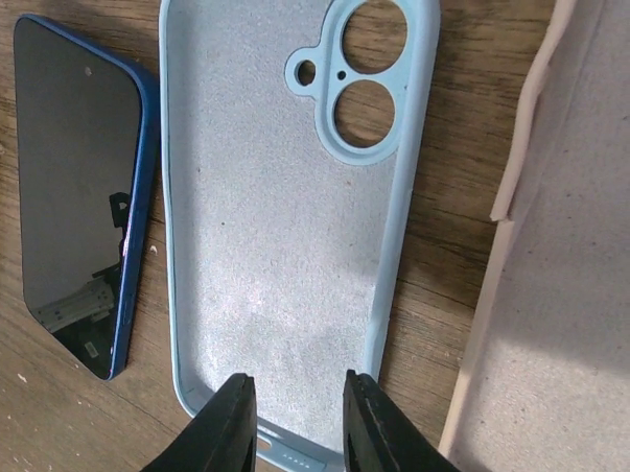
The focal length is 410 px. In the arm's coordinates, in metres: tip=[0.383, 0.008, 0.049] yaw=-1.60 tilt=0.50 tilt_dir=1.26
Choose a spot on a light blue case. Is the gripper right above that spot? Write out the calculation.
Light blue case: pixel (287, 216)
Where the gripper would land: (353, 332)
Gap right in the picture ~ -0.022 m
Gap up in the picture ~ 0.034 m
Picture right, in the arm's axes = (cos(yaw), sin(yaw)) = (cos(-1.60), sin(-1.60)) = (-0.029, -1.000)
Picture up, in the arm's axes = (-sin(yaw), cos(yaw)) = (1.000, -0.029)
Move = gap right * picture right + gap up * picture up = -0.022 * (-0.029, -1.000) + 0.034 * (1.000, -0.029) = (0.035, 0.021) m
Target = tip + move = (0.383, 0.008) + (0.035, 0.021) = (0.418, 0.029) m
Length of the move = sqrt(0.035**2 + 0.021**2) = 0.041 m
Lined up (within 0.02 m)? 0.041 >= 0.02, so no
